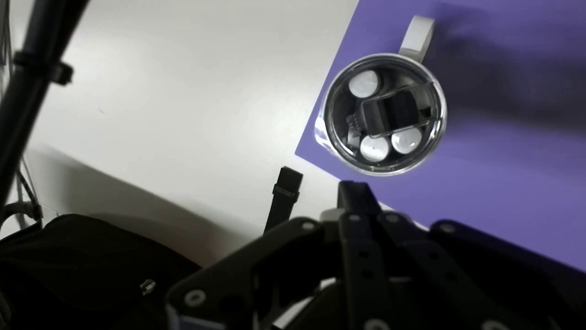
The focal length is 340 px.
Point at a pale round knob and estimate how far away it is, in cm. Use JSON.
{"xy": [405, 139], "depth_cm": 21.6}
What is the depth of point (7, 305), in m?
0.31
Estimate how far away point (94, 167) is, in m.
0.51
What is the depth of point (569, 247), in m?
0.30
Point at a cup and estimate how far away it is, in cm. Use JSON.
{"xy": [346, 122], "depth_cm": 24.7}
